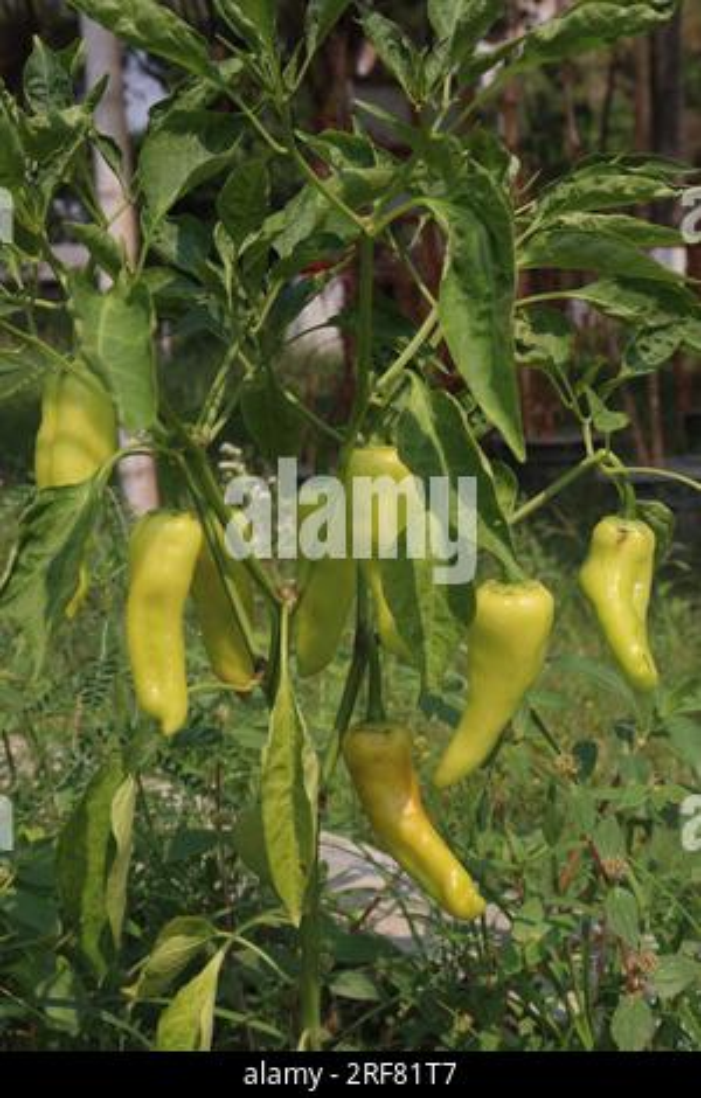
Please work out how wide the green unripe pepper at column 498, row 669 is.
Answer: 0.032 m
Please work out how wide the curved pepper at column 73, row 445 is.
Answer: 0.036 m
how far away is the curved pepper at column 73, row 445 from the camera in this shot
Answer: 1.092 m
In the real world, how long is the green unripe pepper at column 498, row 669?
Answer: 0.101 m
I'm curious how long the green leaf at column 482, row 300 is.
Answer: 0.121 m
